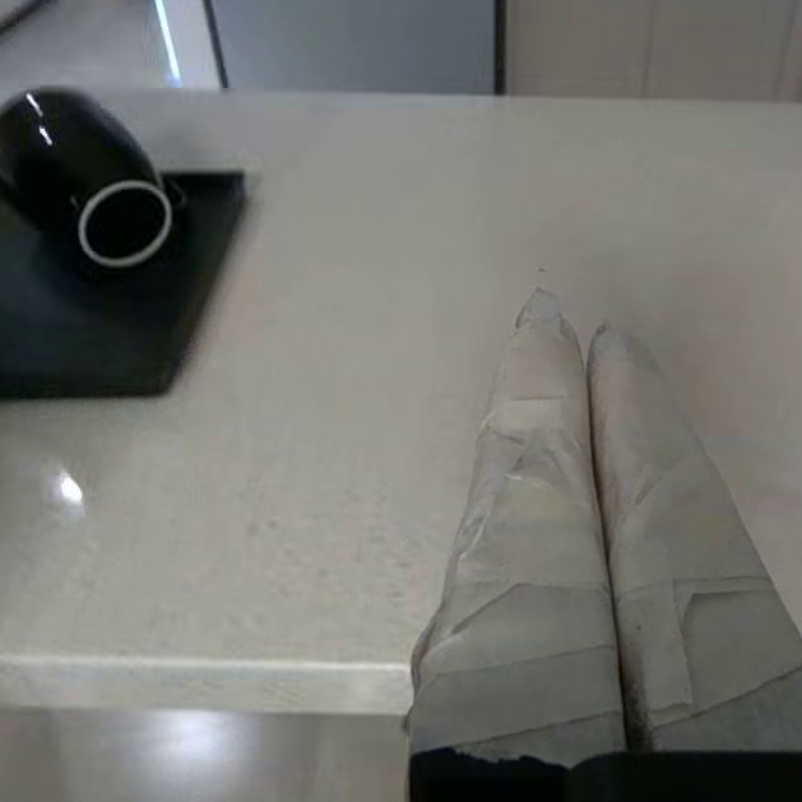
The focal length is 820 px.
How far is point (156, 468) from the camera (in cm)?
37.4
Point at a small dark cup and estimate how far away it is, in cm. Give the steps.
Pixel: (69, 170)
Edges: (34, 225), (126, 133)
Apparent span = √((126 − 34)² + (225 − 133)²) = 130 px
Physical span ≈ 7.8 cm
Distance = focal length × physical span / apparent span = 820 × 7.8 / 130 = 49.2 cm
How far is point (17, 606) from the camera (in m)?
0.326
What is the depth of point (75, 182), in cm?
48.0
